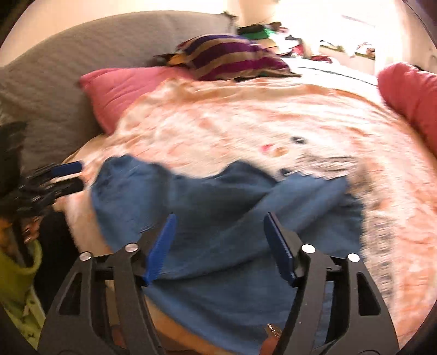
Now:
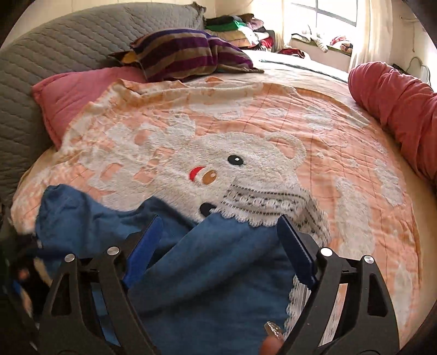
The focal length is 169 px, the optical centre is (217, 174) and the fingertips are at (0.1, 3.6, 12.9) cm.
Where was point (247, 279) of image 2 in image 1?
[329, 223]
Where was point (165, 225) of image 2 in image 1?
[255, 180]
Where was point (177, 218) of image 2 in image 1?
[264, 177]
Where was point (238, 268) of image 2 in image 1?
[314, 218]
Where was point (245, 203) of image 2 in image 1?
[317, 165]
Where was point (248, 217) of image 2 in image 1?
[322, 174]
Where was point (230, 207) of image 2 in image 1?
[306, 169]
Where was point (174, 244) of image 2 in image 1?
[261, 196]
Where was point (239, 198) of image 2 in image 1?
[312, 162]
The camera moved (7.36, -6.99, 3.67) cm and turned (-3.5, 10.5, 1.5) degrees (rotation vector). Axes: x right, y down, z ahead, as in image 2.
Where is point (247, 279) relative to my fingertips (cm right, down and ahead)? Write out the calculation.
In image 1: (329, 223)
Lens distortion: too large to triangulate
Depth by eye ≈ 15.9 cm
Right of the camera ≈ 3.3 cm
Down from the camera ≈ 11.6 cm
Offset = (right, down, depth) - fingertips = (3.3, 11.6, 15.9) - (0.1, 3.6, 12.9) = (3.2, 8.0, 3.0) cm
Between the fingers? no
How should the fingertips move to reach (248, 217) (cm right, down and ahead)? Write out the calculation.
In image 1: (322, 174)
Lens distortion: significant, but it mostly cancels in the depth
Corrected for the turn = (322, 174) rotated by (3.5, -10.5, -1.5) degrees = (283, 162)
Parallax in y = 162 - 217 = -55 px
Pixels from centre = 162 - 174 = -12 px
Depth = (focal length · move down - pixels from centre · move ahead) / parallax = (169 · (-6.99) - (-12) · 3.67) / (-55) = (-1181.31 - (-44.04)) / (-55) = -1137.27 / (-55) = 20.7 cm
Right of the camera ≈ 4.0 cm
Down from the camera ≈ 5.5 cm
Offset = (right, down, depth) - fingertips = (4.0, 5.5, 20.7) - (0.1, 3.6, 12.9) = (3.9, 1.9, 7.8) cm
Between the fingers? no
